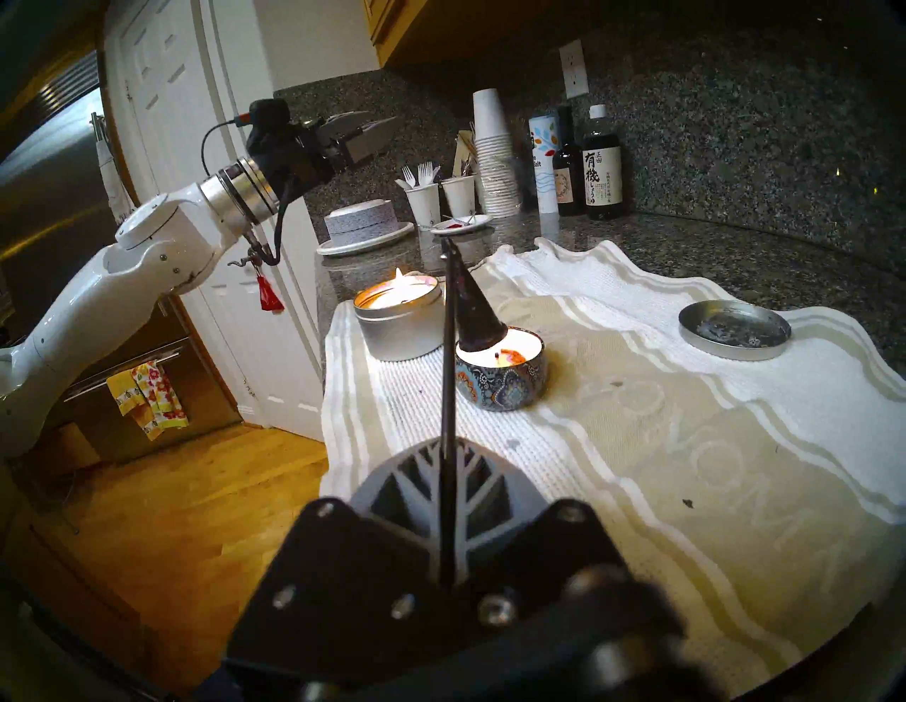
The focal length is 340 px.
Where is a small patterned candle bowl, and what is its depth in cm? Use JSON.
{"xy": [504, 376], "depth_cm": 19.8}
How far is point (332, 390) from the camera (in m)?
0.282
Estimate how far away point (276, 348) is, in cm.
139.3
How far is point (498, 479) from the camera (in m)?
0.092
